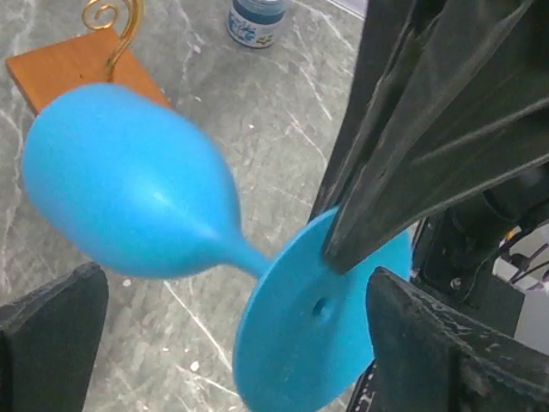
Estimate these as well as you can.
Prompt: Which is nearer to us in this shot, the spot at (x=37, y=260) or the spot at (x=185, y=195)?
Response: The spot at (x=185, y=195)

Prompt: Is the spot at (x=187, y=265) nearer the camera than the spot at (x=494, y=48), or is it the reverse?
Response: The spot at (x=494, y=48)

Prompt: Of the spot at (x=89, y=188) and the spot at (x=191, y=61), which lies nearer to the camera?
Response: The spot at (x=89, y=188)

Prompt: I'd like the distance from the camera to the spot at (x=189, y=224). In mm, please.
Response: About 192 millimeters

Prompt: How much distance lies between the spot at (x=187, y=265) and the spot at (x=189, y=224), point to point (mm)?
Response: About 18 millimeters

